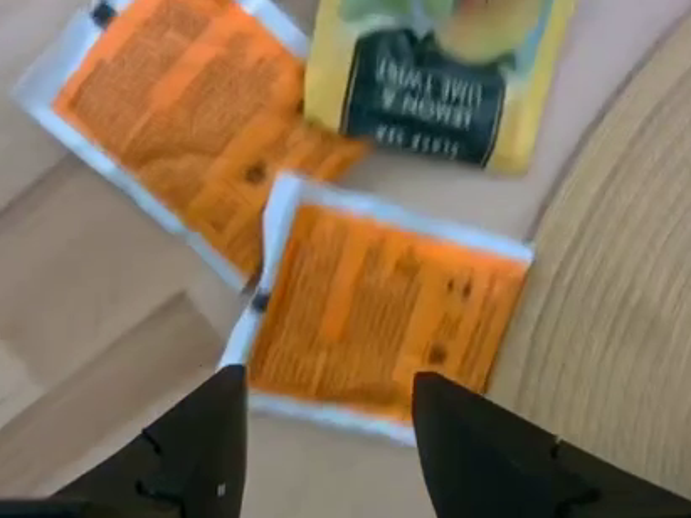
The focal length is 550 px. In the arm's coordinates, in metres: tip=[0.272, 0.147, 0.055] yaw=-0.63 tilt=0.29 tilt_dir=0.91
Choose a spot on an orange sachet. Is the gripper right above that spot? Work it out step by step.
Orange sachet: pixel (384, 306)
Where the gripper would land: (322, 355)
Error right in the image ~ 0.017 m
Error up in the image ~ 0.014 m
Image right, in the arm's axes = (cos(yaw), sin(yaw)) = (cos(-0.63), sin(-0.63)) = (0.808, -0.589)
Image up, in the arm's axes = (-sin(yaw), cos(yaw)) = (0.589, 0.808)
Move = error right * image right + error up * image up = 0.017 * (0.808, -0.589) + 0.014 * (0.589, 0.808) = (0.022, 0.001) m
New position = tip + move = (0.272, 0.147) + (0.022, 0.001) = (0.294, 0.148) m
Length of the move = sqrt(0.022**2 + 0.001**2) = 0.022 m
Lined up (within 0.02 m)? 0.022 >= 0.02, so no
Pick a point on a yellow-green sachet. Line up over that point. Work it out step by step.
Yellow-green sachet: pixel (443, 66)
Where the gripper would land: (322, 355)
Error right in the image ~ 0.031 m
Error up in the image ~ 0.077 m
Image right, in the arm's axes = (cos(yaw), sin(yaw)) = (cos(-0.63), sin(-0.63)) = (0.808, -0.589)
Image up, in the arm's axes = (-sin(yaw), cos(yaw)) = (0.589, 0.808)
Move = error right * image right + error up * image up = 0.031 * (0.808, -0.589) + 0.077 * (0.589, 0.808) = (0.070, 0.044) m
New position = tip + move = (0.272, 0.147) + (0.070, 0.044) = (0.342, 0.191) m
Length of the move = sqrt(0.070**2 + 0.044**2) = 0.083 m
Lined up before the move (within 0.02 m)? 0.083 >= 0.02, so no
